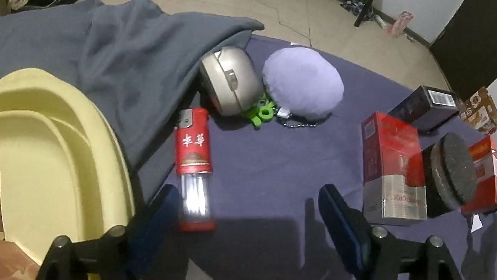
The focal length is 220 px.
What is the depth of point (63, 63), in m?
0.144
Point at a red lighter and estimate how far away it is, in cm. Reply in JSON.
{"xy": [194, 169], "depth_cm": 14.2}
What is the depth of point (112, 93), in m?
0.147
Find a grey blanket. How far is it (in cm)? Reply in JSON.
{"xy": [133, 57], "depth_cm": 15.7}
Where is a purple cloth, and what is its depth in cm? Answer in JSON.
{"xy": [271, 253], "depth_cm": 13.0}
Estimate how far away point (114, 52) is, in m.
0.152
